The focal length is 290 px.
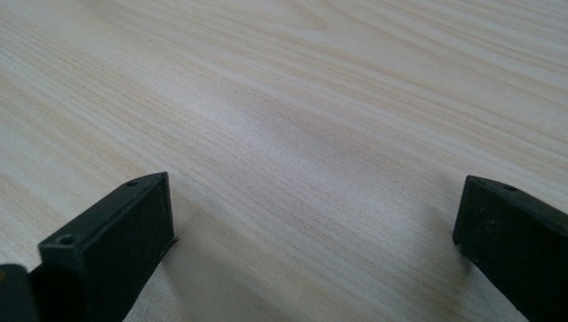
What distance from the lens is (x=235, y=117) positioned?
0.119m

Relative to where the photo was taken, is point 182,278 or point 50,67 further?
point 50,67

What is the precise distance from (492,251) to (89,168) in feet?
0.430

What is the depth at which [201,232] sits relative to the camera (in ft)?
0.326

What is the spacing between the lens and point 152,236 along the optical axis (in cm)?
6.8

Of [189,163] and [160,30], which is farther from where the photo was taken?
[160,30]

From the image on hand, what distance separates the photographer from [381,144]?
113mm

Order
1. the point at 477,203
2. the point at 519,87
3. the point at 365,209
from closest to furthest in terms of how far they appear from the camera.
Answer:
the point at 477,203 → the point at 365,209 → the point at 519,87

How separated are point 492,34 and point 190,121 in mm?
146

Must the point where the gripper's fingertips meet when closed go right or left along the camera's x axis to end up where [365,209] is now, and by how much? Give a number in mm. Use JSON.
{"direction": "right", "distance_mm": 20}

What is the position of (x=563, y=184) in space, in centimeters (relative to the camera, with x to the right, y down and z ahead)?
(10.2, 0.9, 10.5)

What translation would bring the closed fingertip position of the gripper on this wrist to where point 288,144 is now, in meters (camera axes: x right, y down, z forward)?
(-0.007, -0.013, 0.001)

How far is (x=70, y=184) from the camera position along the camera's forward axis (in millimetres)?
106

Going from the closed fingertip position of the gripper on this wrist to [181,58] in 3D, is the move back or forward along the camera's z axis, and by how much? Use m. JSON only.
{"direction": "forward", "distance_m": 0.020}

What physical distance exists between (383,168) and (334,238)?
33mm

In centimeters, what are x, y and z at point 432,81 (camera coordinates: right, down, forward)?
(6.5, -3.5, 12.6)

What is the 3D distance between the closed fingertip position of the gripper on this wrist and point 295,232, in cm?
2.3

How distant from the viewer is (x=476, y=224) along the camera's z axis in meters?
0.074

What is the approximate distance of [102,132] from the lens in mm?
116

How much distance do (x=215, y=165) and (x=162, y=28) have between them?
0.080m

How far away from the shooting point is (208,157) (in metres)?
0.111

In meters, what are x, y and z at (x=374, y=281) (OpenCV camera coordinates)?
(0.029, 0.038, 0.092)

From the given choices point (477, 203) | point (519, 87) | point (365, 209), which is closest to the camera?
point (477, 203)

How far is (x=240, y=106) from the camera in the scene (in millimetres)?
121

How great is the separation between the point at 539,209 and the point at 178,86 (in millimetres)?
126

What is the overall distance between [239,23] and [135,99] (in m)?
0.061
